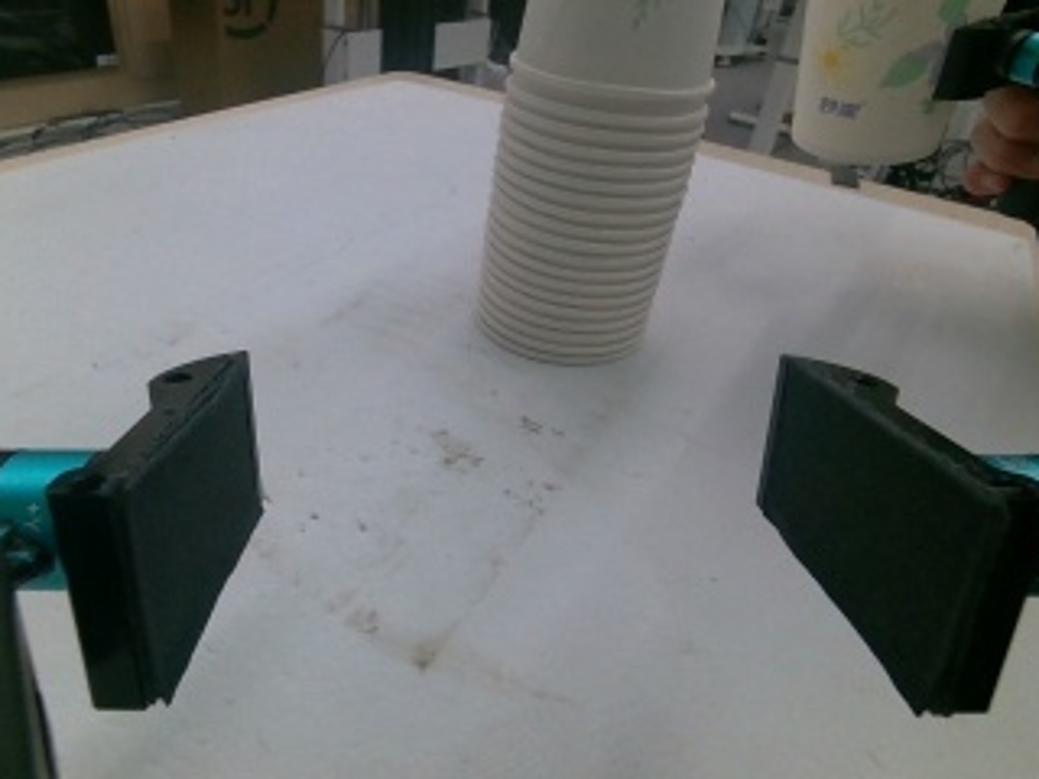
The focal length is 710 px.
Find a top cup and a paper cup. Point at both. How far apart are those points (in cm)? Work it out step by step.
Top cup: at (602, 40), depth: about 21.5 cm
Paper cup: at (871, 121), depth: about 25.6 cm
Difference across the image: about 10.8 cm
Depth difference = 25.6 - 21.5 = 4.1 cm
Straight-line distance = sqrt(difference across the image^2 + depth difference^2) = sqrt(10.8^2 + 4.1^2) = 11.6 cm
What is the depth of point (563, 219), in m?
0.246
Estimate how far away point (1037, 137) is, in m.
0.298
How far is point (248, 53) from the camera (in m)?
2.375
